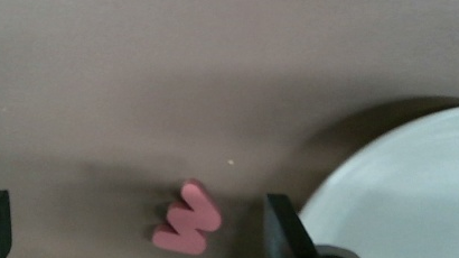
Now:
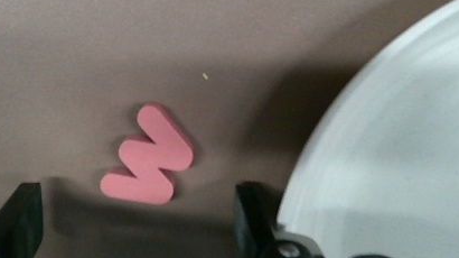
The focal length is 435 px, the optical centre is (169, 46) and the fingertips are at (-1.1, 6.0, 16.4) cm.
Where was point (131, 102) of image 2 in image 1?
[175, 178]
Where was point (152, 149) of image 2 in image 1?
[191, 214]
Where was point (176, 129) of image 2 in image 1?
[209, 201]
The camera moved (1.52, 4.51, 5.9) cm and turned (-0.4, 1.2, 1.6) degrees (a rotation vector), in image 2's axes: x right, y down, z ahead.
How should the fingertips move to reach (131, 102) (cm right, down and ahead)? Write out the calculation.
In image 1: (175, 178)
Lens distortion: small
Corrected for the turn = (175, 178) rotated by (0.4, -1.2, -1.6) degrees = (170, 175)
Disparity in y = 175 - 102 = 73 px
Pixels from centre = 175 - 46 = 129 px
Depth = (focal length × move down - pixels from centre × move ahead) / disparity = (435 × 4.51 - 129 × 5.9) / 73 = (1961.85 - 761.1) / 73 = 1200.75 / 73 = 16.4 cm
Right of the camera = (x - centre x) × depth / focal length = (131 - 169) × 16.4 / 435 = -1.4 cm
Down from the camera = (y - centre y) × depth / focal length = (102 - 46) × 16.4 / 435 = 2.1 cm
Offset = (right, down, depth) - fingertips = (-1.4, 2.1, 16.4) - (-1.1, 6.0, 16.4) = (-0.3, -3.9, 0.0) cm
Is that point where the fingertips would close? no
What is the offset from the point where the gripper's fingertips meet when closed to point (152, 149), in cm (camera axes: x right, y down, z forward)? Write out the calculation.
In image 1: (191, 214)
Lens distortion: small
Corrected for the turn = (191, 214) rotated by (0.4, -1.2, -1.6) degrees = (186, 210)
Disparity in y = 210 - 149 = 61 px
Pixels from centre = 210 - 46 = 164 px
Depth = (focal length × move down - pixels from centre × move ahead) / disparity = (435 × 4.51 - 164 × 5.9) / 61 = (1961.85 - 967.6) / 61 = 994.25 / 61 = 16.3 cm
Right of the camera = (x - centre x) × depth / focal length = (152 - 169) × 16.3 / 435 = -0.6 cm
Down from the camera = (y - centre y) × depth / focal length = (149 - 46) × 16.3 / 435 = 3.9 cm
Offset = (right, down, depth) - fingertips = (-0.6, 3.9, 16.3) - (-1.1, 6.0, 16.4) = (0.5, -2.1, -0.1) cm
Is that point where the fingertips would close? no
